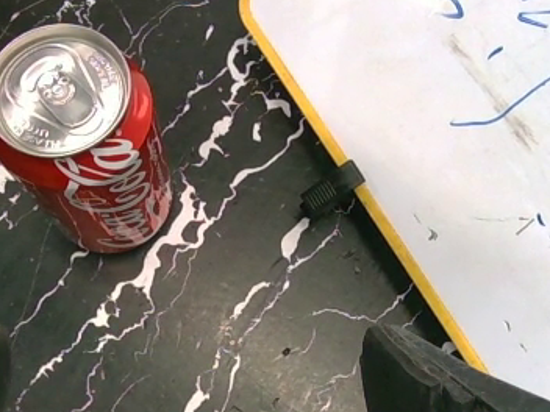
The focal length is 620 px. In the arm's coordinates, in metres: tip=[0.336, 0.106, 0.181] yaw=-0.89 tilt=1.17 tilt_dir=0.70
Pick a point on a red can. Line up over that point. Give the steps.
Red can: at (67, 105)
Going straight down, the gripper lands at: (207, 393)
Gap right in the image ≈ -0.047 m
Gap up in the image ≈ 0.091 m
Image right, in the arm's axes = (cos(yaw), sin(yaw)) = (cos(-0.89), sin(-0.89)) = (0.629, -0.777)
Image up, in the arm's axes = (-sin(yaw), cos(yaw)) = (0.777, 0.629)
Move = gap right × image right + gap up × image up = -0.047 × (0.629, -0.777) + 0.091 × (0.777, 0.629) = (0.041, 0.094) m
Goal = tip + move = (0.336, 0.106) + (0.041, 0.094) = (0.377, 0.200) m
Distance to move = √(0.041² + 0.094²) = 0.103 m
Lined up already (within 0.02 m)? 0.103 ≥ 0.02, so no
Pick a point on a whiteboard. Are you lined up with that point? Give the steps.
Whiteboard: at (505, 49)
Going straight down, the gripper lands at: (207, 393)
Gap right in the image ≈ 0.133 m
Gap up in the image ≈ 0.140 m
Image right, in the arm's axes = (cos(yaw), sin(yaw)) = (cos(-0.89), sin(-0.89)) = (0.629, -0.777)
Image up, in the arm's axes = (-sin(yaw), cos(yaw)) = (0.777, 0.629)
Move = gap right × image right + gap up × image up = 0.133 × (0.629, -0.777) + 0.140 × (0.777, 0.629) = (0.192, -0.015) m
Goal = tip + move = (0.336, 0.106) + (0.192, -0.015) = (0.528, 0.091) m
Distance to move = √(0.192² + (-0.015)²) = 0.193 m
Lined up (within 0.02 m)? 0.193 ≥ 0.02, so no
